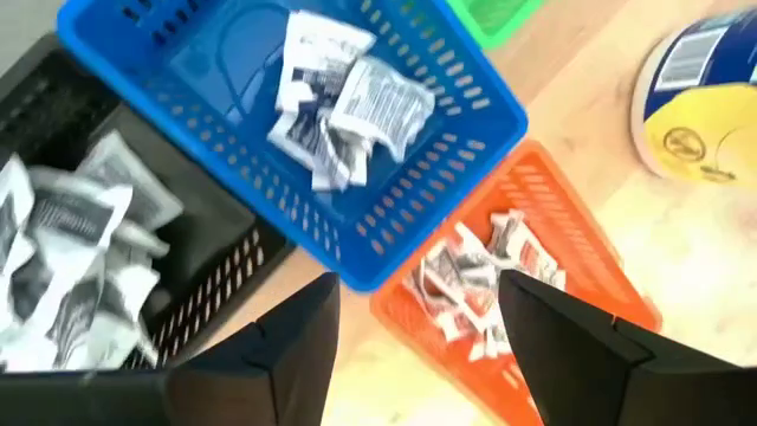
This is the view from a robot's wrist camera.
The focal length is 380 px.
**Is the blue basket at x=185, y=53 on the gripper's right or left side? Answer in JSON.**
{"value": "left"}

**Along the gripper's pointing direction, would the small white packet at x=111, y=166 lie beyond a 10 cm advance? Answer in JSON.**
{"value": false}

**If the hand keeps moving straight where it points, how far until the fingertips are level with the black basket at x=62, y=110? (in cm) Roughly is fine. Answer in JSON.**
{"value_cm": 6}

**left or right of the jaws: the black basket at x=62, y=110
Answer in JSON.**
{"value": "left"}

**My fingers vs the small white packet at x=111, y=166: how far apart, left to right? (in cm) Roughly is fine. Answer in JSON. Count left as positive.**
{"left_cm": 14}

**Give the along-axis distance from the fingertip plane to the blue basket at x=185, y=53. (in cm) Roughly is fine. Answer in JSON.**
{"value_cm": 10}

